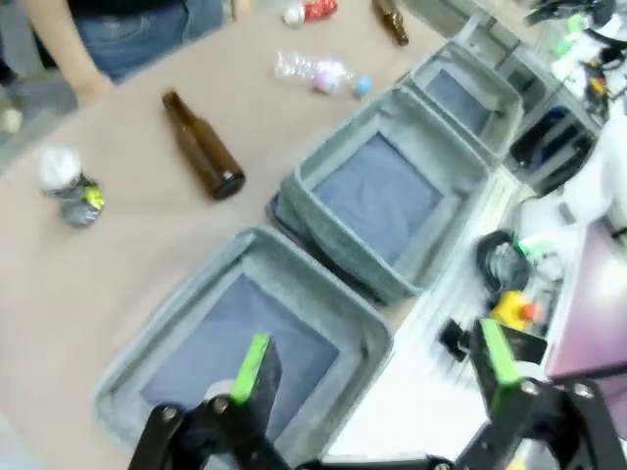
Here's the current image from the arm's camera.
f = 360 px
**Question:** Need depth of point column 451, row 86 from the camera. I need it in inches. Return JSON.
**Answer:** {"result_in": 27.6}

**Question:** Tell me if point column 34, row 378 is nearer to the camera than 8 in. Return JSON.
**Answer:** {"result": false}

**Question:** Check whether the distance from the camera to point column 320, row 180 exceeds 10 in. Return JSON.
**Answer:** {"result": true}

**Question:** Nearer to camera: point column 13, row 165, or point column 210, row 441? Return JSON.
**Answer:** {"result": "point column 210, row 441"}

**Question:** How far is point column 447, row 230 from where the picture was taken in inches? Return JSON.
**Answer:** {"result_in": 19.4}

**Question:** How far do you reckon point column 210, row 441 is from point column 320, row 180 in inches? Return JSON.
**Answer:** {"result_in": 17.4}

